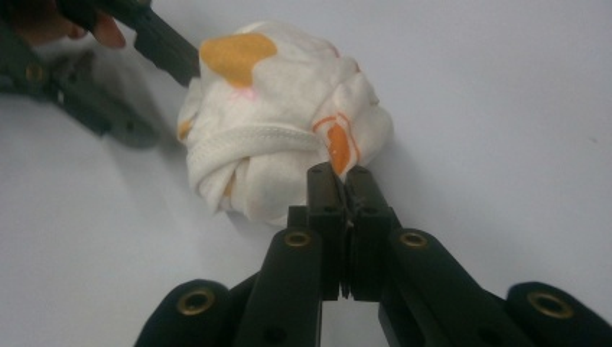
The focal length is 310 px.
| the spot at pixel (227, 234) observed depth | 6 inches |
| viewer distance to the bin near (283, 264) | Not in view |
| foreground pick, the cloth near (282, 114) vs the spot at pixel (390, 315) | The spot at pixel (390, 315) |
